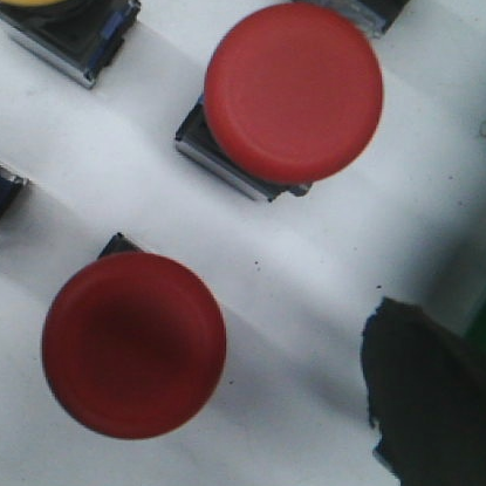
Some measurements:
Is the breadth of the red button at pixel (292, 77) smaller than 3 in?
Yes
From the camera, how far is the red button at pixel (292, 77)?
12.0 cm
